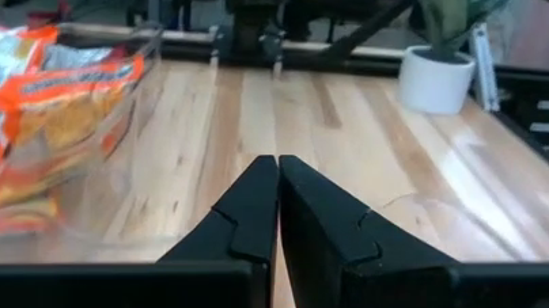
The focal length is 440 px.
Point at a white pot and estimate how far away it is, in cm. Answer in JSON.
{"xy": [435, 82], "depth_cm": 62.4}
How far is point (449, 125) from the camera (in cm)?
61.1
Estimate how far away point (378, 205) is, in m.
0.420
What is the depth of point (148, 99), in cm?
60.9
